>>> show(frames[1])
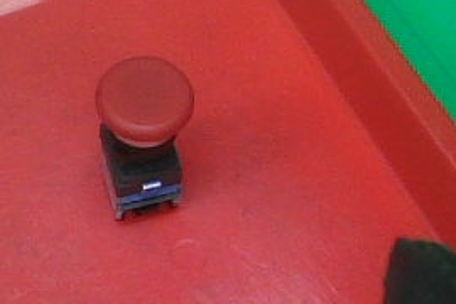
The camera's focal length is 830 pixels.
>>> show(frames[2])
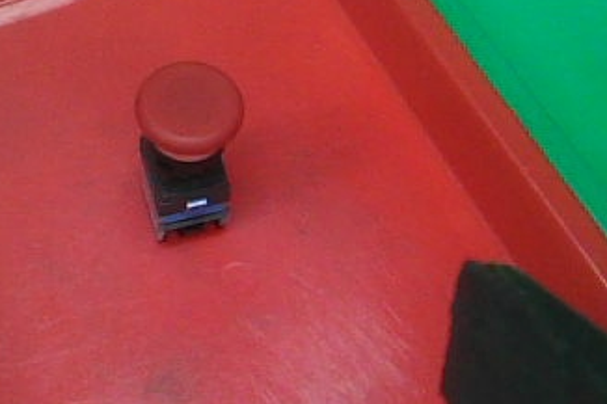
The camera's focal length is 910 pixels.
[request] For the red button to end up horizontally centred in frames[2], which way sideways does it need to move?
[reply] Right
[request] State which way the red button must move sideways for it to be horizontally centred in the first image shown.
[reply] Right
